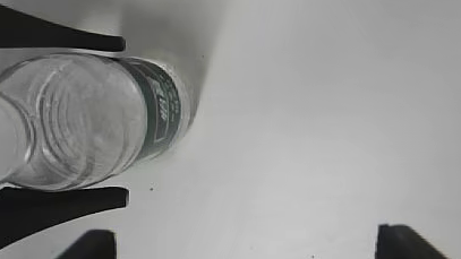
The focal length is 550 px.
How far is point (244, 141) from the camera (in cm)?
33.5
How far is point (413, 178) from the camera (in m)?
0.320
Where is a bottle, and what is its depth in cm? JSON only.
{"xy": [63, 121], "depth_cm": 20.9}
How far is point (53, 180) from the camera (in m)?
0.214
